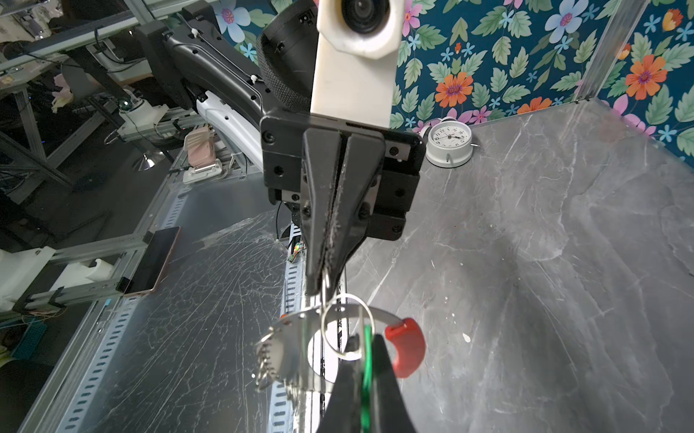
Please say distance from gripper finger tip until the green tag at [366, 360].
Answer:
approximately 18mm
